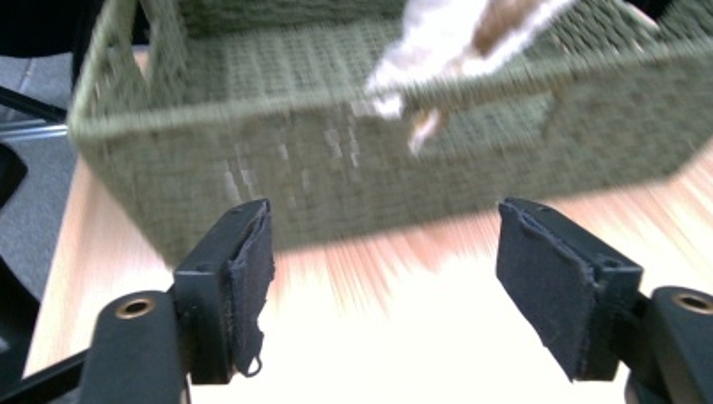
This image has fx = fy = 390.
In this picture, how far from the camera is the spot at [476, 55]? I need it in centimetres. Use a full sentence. The camera sees the spot at [476, 55] at a depth of 19.4 centimetres.
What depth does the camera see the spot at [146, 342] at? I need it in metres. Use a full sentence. The z-distance from the camera to the spot at [146, 342] is 0.055 metres.
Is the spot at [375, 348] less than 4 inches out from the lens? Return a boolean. false
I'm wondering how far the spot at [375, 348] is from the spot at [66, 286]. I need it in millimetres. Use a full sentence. In the real scene, the spot at [66, 286] and the spot at [375, 348] are separated by 194 millimetres, point to point.
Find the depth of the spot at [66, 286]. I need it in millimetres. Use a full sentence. From the lens, the spot at [66, 286] is about 236 millimetres away.
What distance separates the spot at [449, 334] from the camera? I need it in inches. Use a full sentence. From where the picture was taken, the spot at [449, 334] is about 9.0 inches away.
